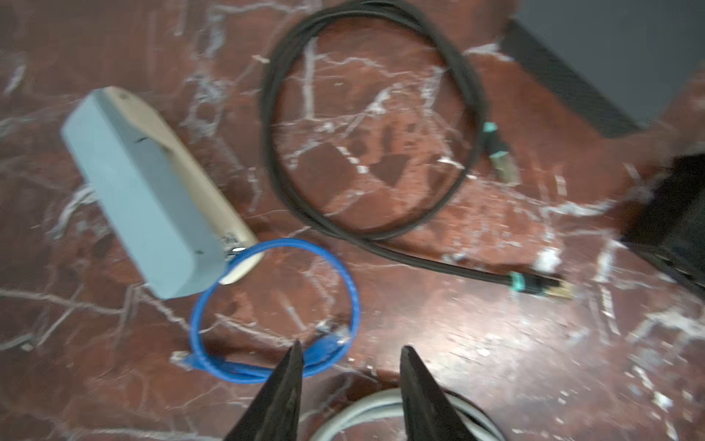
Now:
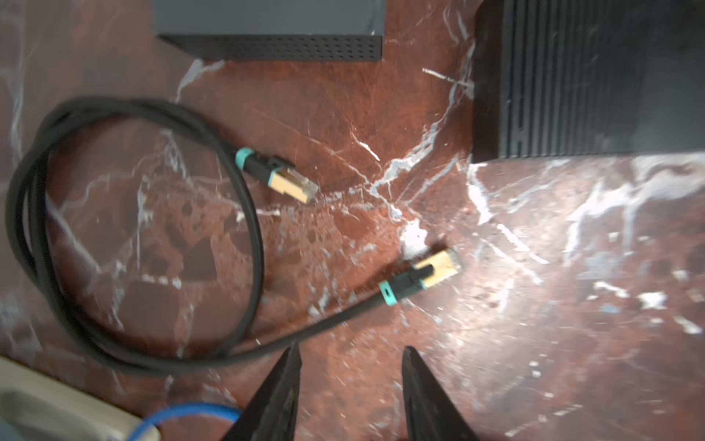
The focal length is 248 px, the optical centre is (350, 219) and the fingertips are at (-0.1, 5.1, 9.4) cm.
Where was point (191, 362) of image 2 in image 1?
[340, 229]
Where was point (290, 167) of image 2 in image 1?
[511, 157]
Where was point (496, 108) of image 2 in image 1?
[673, 221]
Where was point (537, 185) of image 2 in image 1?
[644, 282]
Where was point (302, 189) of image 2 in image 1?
[509, 177]
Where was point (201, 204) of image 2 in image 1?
[423, 132]
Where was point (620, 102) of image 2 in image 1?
out of view
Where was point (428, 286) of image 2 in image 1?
[544, 294]
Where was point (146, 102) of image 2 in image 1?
[447, 42]
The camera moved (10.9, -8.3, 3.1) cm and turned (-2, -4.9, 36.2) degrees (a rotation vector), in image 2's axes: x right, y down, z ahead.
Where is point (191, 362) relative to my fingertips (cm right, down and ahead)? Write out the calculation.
Same point in image 1: (340, 229)
Lens distortion: small
Corrected for the turn = (340, 229) rotated by (2, 4.9, -36.2) degrees = (365, 218)
Parallax in x = 365 - 191 = 174 px
Pixels from centre = 365 - 350 = 15 px
Depth = (focal length * move right - pixels from centre * move ahead) / parallax = (248 * 10.9 - 15 * 3.1) / 174 = (2703.2 - 46.5) / 174 = 2656.7 / 174 = 15.3 cm
Right of the camera ≈ -9.9 cm
Down from the camera ≈ 8.3 cm
From the fingertips = (right, down, depth) - fingertips = (-9.9, 8.3, 15.3) - (-0.1, 5.1, 9.4) = (-9.8, 3.2, 5.9) cm
Between the fingers? no
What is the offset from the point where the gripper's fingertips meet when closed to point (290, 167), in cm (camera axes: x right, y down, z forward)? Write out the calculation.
Same point in image 1: (511, 157)
Lens distortion: small
Corrected for the turn = (511, 157) rotated by (2, 4.9, -36.2) degrees = (467, 49)
Parallax in x = 467 - 290 = 177 px
Pixels from centre = 467 - 350 = 117 px
Depth = (focal length * move right - pixels from centre * move ahead) / parallax = (248 * 10.9 - 117 * 3.1) / 177 = (2703.2 - 362.7) / 177 = 2340.5 / 177 = 13.2 cm
Right of the camera ≈ -3.2 cm
Down from the camera ≈ -2.6 cm
From the fingertips = (right, down, depth) - fingertips = (-3.2, -2.6, 13.2) - (-0.1, 5.1, 9.4) = (-3.1, -7.7, 3.8) cm
Between the fingers? no
